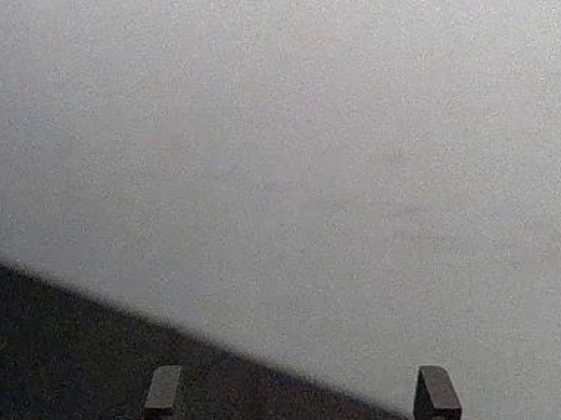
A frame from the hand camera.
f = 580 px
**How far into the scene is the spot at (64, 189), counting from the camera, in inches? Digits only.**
27.3

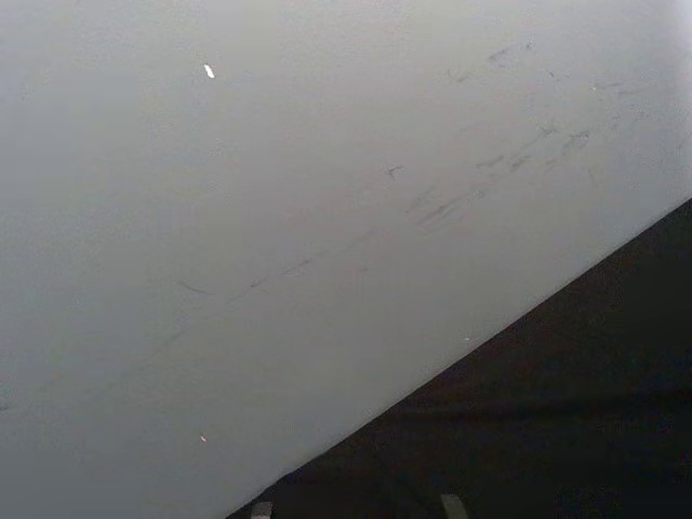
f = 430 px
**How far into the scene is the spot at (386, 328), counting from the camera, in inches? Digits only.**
18.3

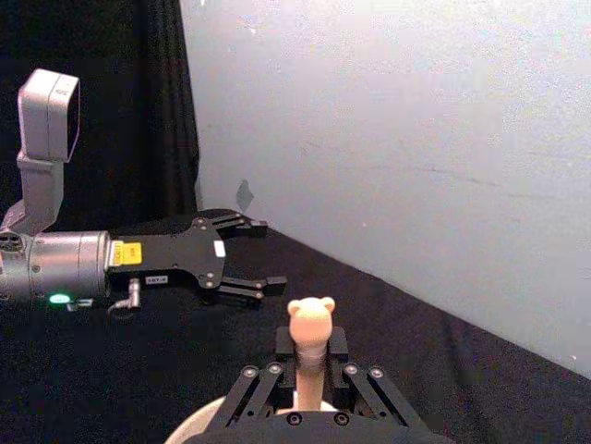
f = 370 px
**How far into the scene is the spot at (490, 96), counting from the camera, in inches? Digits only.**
15.2

